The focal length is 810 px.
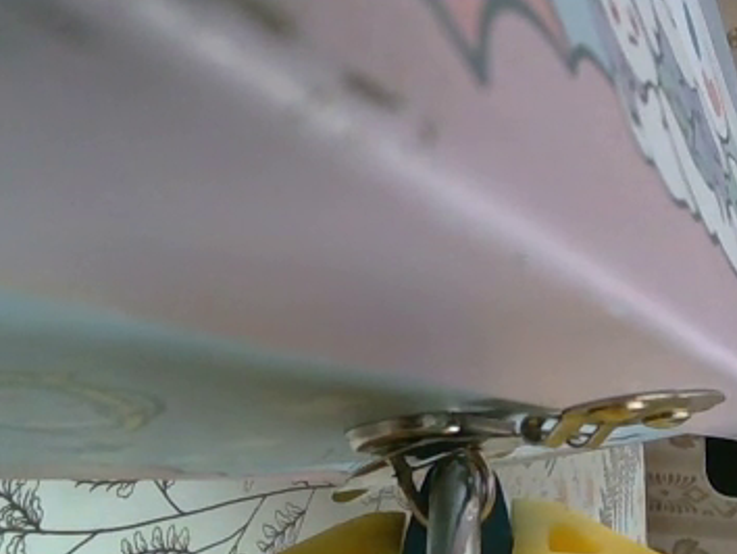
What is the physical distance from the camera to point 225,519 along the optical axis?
0.172 meters

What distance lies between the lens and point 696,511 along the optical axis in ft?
2.018

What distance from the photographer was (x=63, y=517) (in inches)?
5.37

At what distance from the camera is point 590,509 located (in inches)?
17.54

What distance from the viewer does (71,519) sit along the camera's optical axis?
13.8 centimetres

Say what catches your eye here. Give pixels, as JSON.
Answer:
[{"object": "tin", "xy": [286, 128]}]

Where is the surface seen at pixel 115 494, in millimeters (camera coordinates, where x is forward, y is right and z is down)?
(146, -44, 38)

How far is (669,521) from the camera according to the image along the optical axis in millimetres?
625

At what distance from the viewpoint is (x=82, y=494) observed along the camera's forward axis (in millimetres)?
140

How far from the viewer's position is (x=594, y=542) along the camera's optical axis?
79 mm
